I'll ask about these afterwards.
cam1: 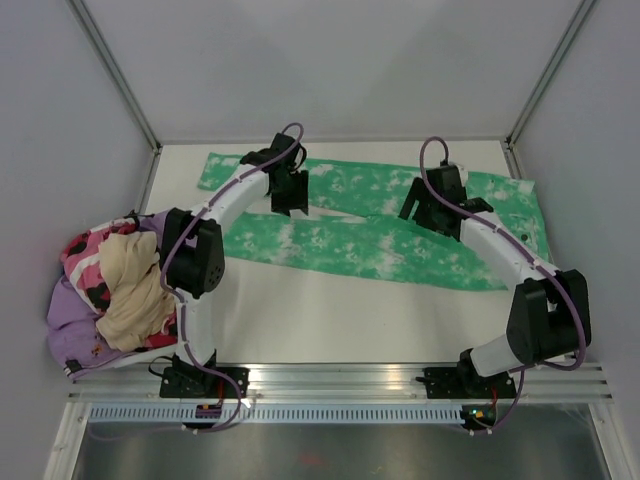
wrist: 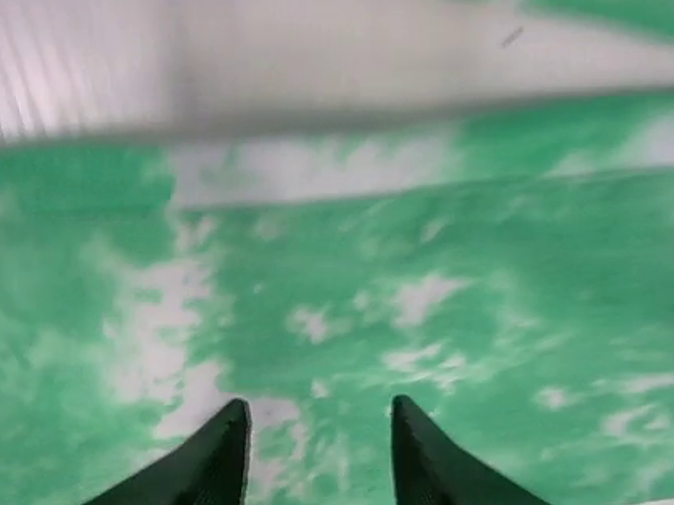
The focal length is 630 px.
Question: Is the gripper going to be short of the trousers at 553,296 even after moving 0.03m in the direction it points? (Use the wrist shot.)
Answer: yes

